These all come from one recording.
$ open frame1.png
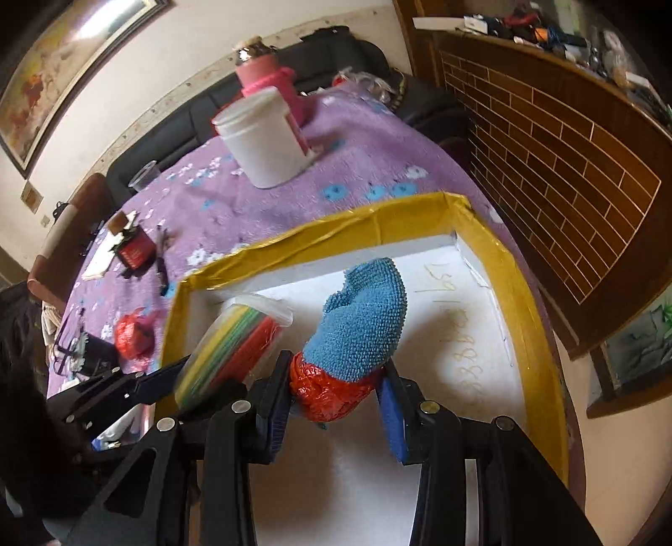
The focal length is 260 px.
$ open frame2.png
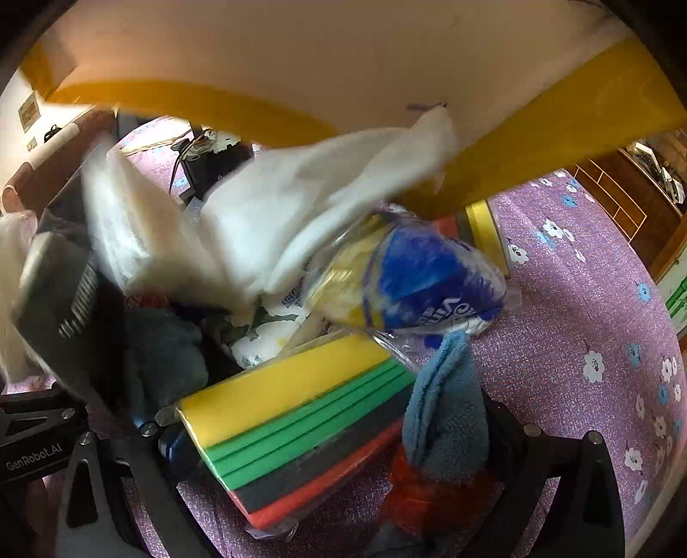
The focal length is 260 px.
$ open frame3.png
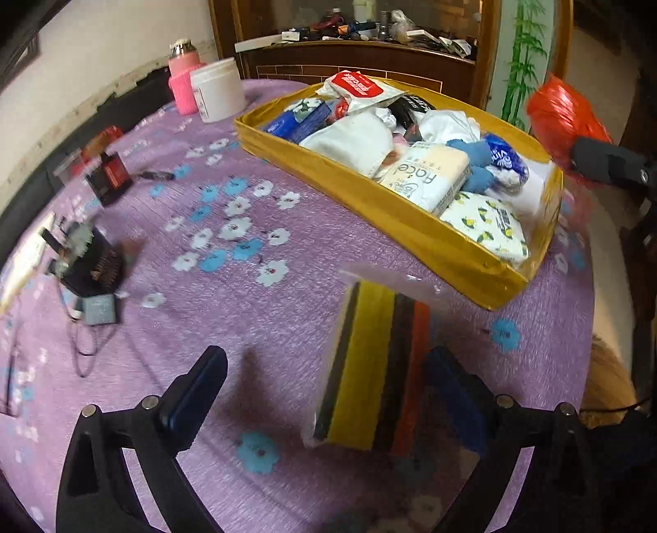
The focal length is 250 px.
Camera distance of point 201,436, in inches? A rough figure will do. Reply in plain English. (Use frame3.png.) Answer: The scene depth at point 201,436 is 4 inches.
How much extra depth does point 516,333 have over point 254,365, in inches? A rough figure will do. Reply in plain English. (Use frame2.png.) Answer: With point 254,365 set to zero depth, point 516,333 sits at 1 inch.
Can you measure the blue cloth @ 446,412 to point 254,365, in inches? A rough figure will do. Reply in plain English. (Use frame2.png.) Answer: The distance of the blue cloth @ 446,412 from point 254,365 is about 3 inches.
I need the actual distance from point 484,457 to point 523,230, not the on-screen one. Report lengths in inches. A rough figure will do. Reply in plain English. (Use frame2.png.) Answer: The distance from point 484,457 to point 523,230 is 7 inches.
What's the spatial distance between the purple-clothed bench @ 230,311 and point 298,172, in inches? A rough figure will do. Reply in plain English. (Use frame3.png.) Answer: The direct distance between the purple-clothed bench @ 230,311 and point 298,172 works out to 5 inches.
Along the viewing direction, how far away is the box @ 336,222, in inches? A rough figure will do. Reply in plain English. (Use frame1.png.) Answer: The distance from the camera to the box @ 336,222 comes out to 6 inches.
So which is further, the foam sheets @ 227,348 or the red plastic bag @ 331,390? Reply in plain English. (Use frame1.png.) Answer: Out of the foam sheets @ 227,348 and the red plastic bag @ 331,390, the one further from the camera is the foam sheets.
